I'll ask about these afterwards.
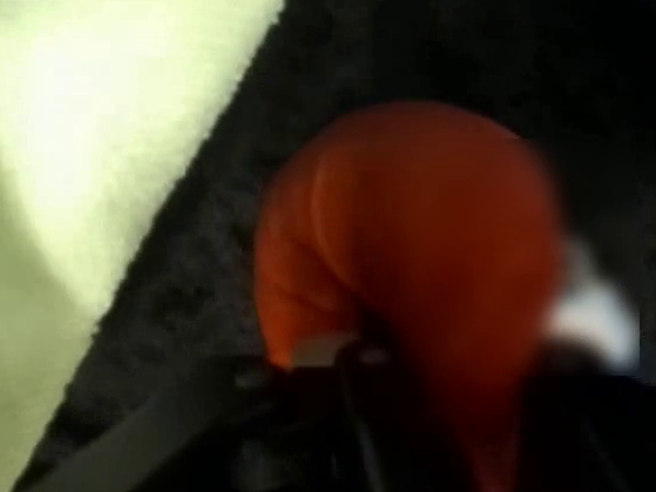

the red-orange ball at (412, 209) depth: 0.144 metres
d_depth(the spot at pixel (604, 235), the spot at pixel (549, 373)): 0.082 metres
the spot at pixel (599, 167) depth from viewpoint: 0.204 metres
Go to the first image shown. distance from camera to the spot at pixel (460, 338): 0.136 metres
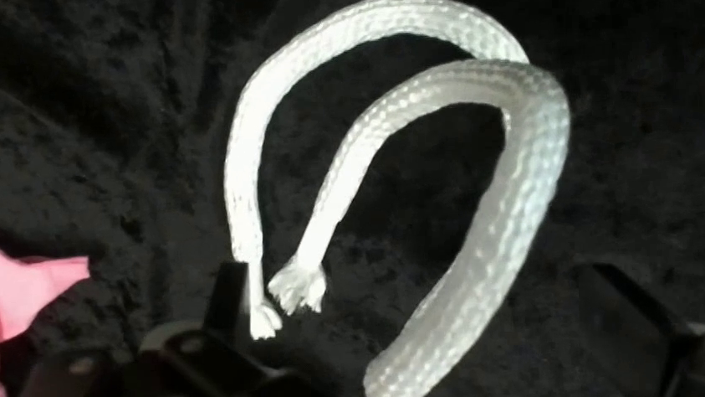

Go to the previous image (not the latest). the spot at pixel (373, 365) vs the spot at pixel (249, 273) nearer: The spot at pixel (373, 365)
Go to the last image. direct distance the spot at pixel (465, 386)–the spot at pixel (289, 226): 0.119 metres
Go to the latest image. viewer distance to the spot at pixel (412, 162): 0.247 metres
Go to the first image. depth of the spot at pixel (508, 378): 0.134 metres
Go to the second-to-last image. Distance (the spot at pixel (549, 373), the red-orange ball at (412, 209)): 0.034 metres
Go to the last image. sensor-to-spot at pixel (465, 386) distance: 0.301 metres
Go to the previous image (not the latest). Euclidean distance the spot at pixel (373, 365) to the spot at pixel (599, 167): 0.102 metres
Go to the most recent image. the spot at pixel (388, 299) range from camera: 0.280 metres
